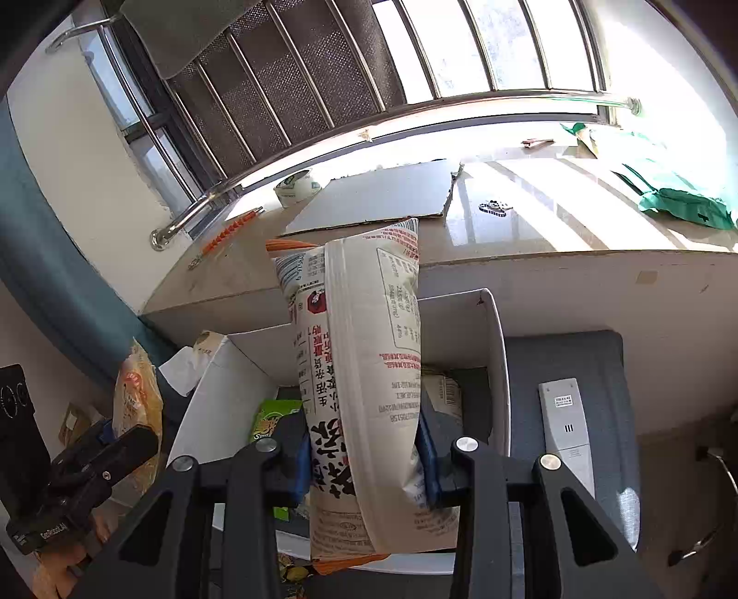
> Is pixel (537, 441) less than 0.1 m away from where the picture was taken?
no
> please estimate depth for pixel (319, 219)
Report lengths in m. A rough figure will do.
Around 0.43 m.
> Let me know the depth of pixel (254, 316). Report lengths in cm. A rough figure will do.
39 cm from the camera.
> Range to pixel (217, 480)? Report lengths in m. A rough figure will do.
Depth: 0.06 m.
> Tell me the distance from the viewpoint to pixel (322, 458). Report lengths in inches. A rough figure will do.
3 in, roughly.
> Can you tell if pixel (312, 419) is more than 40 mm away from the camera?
yes
